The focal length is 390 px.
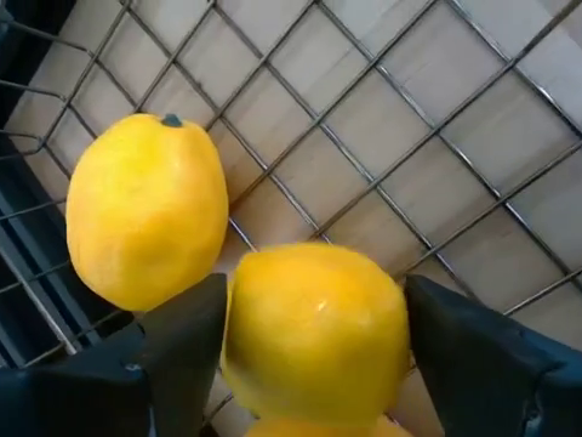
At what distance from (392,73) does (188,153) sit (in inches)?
2.73

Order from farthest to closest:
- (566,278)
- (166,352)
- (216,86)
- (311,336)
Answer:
(216,86) > (566,278) > (311,336) > (166,352)

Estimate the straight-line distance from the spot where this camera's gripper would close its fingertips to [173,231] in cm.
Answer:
4.9

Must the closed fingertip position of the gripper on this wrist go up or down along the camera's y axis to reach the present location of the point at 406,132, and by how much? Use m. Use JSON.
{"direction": "up", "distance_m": 0.048}

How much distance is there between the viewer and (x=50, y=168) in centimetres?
18.5

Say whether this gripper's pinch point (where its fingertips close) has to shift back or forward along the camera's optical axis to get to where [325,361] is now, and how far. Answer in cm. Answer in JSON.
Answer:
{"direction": "back", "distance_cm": 2.0}

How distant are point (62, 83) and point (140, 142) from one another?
86 millimetres

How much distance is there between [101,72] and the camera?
0.17m

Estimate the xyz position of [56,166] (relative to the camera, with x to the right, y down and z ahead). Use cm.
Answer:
(-11.2, -2.5, 18.4)

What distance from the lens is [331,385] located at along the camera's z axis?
9.1 centimetres

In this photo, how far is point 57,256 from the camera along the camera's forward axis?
17.4 cm

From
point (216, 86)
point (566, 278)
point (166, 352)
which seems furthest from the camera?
point (216, 86)

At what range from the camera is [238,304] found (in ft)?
0.33

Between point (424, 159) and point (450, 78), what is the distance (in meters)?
0.03

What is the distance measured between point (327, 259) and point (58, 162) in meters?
0.15

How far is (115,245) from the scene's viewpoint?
12.0 centimetres

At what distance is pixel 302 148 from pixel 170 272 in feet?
0.20

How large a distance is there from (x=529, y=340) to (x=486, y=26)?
0.297 ft

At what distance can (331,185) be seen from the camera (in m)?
0.14

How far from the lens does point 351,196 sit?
0.14m

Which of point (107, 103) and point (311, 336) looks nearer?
point (311, 336)

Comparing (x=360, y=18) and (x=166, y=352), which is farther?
(x=360, y=18)

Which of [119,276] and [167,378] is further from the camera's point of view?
[119,276]

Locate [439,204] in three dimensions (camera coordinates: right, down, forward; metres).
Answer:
(0.048, -0.004, 0.127)

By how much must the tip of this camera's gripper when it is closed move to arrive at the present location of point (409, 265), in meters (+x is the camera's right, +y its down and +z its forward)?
(0.032, -0.005, 0.023)

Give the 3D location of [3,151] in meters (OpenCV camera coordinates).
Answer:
(-0.138, -0.032, 0.183)

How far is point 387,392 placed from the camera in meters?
0.10
